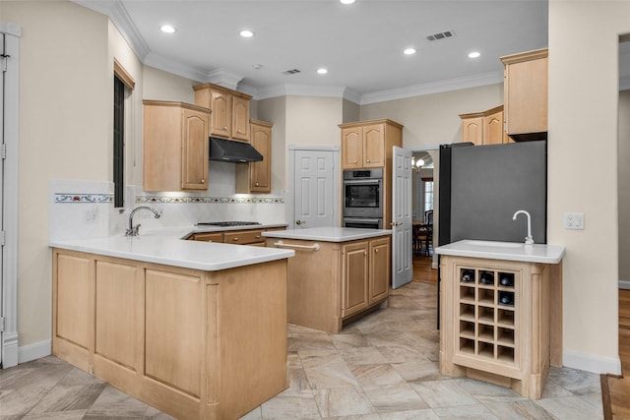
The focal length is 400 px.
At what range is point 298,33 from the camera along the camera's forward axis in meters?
4.11

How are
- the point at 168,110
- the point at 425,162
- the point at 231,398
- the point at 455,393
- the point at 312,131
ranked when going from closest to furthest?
the point at 231,398 < the point at 455,393 < the point at 168,110 < the point at 312,131 < the point at 425,162

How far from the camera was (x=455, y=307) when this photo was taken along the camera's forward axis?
252cm

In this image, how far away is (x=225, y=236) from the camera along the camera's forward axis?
15.4 ft

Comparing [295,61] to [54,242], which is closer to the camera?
[54,242]

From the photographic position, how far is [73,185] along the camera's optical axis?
3.05m

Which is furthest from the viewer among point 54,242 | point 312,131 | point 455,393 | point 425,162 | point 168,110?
point 425,162

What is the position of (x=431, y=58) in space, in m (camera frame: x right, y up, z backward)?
(1.40, 1.82, -4.77)

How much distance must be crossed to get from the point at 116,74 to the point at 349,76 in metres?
2.97

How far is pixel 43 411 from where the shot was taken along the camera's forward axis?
2.18 meters

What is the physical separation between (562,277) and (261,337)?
2.10 meters

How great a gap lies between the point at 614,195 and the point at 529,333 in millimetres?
1136

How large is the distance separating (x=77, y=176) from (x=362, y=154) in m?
3.68

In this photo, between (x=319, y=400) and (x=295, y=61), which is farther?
(x=295, y=61)

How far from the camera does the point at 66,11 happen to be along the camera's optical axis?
298cm

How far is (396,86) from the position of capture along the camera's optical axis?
5895 mm

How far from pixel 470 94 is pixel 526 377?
4197 mm

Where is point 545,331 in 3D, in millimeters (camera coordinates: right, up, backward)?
(1473, -779, -2543)

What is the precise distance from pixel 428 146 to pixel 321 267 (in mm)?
3145

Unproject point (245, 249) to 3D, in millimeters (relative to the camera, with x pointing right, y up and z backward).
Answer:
(-414, -235, -2377)

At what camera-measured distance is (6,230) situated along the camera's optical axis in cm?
272

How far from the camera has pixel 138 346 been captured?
225 centimetres

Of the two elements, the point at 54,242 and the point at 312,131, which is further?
the point at 312,131
